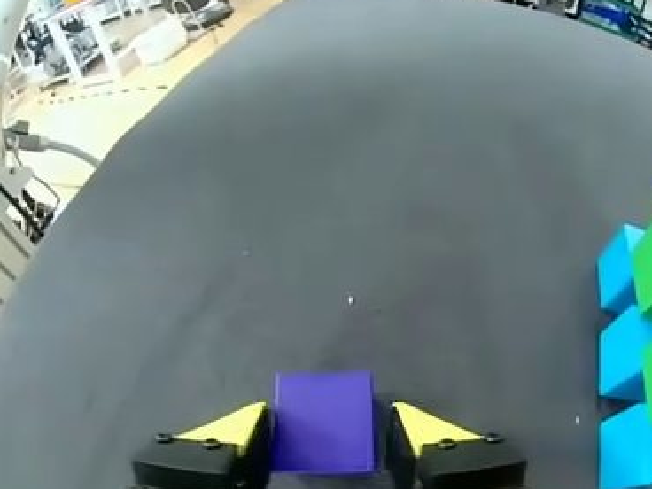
Q: which one is more distant the spot at pixel [394, 234] or the spot at pixel [215, 387]
Answer in a sentence.
A: When the spot at pixel [394, 234] and the spot at pixel [215, 387] are compared by camera distance, the farther is the spot at pixel [394, 234].
Q: If you measured from the camera, would the spot at pixel [84, 39] or the spot at pixel [227, 16] be closer? Answer in a sentence.
A: Checking the spot at pixel [84, 39] against the spot at pixel [227, 16], the one with less depth is the spot at pixel [227, 16].
Q: Find the depth of the spot at pixel [73, 39]. Answer in a sentence.
A: The depth of the spot at pixel [73, 39] is 2695 millimetres.
Q: Depth-wise, which is further back, the spot at pixel [179, 103] or the spot at pixel [420, 220]? Answer in a sentence.
A: Measured from the camera, the farther of the spot at pixel [179, 103] and the spot at pixel [420, 220] is the spot at pixel [179, 103].
